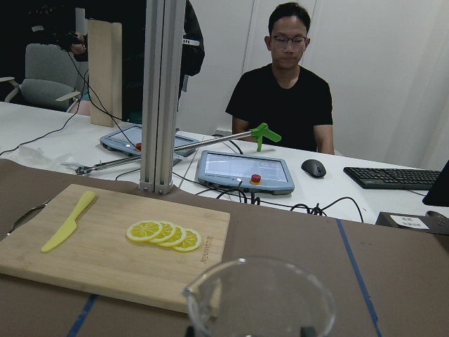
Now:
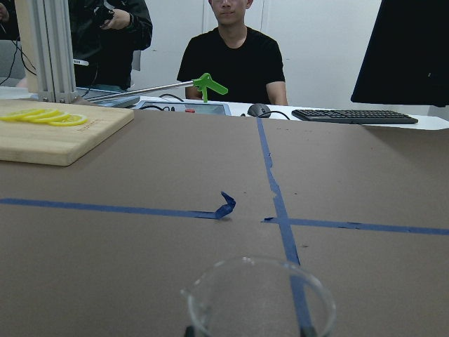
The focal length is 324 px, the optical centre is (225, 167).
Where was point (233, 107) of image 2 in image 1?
[287, 158]
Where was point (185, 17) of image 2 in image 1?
[230, 34]
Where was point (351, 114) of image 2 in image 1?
[402, 177]
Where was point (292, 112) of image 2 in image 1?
[345, 170]
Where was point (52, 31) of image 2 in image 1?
[162, 135]
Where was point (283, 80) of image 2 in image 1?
[331, 123]
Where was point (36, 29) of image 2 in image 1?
[148, 132]
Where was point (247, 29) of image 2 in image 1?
[300, 68]
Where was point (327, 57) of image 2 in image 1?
[368, 85]
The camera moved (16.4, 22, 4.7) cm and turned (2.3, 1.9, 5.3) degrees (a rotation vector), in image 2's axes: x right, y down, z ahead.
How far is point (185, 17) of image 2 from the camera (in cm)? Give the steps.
Match in image 1: (230, 34)
Lens distortion: small
With the camera's turn undone = (230, 34) rotated by (-2.3, -1.9, -5.3) degrees = (208, 49)
Shift in y = 49 - 17 = 32 px
Pixels from centre = 49 - 167 = -118 px
Depth = (focal length * move down - pixels from centre * move ahead) / shift = (324 * 22 - (-118) * 4.7) / 32 = (7128 - (-554.6)) / 32 = 7682.6 / 32 = 240.1 cm
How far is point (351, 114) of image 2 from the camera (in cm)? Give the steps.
Match in image 1: (402, 177)
Lens distortion: small
With the camera's turn undone = (402, 177) rotated by (-2.3, -1.9, -5.3) degrees = (389, 174)
Shift in y = 174 - 114 = 60 px
Pixels from centre = 174 - 167 = 7 px
Depth = (focal length * move down - pixels from centre * move ahead) / shift = (324 * 22 - 7 * 4.7) / 60 = (7128 - 32.9) / 60 = 7095.1 / 60 = 118.3 cm
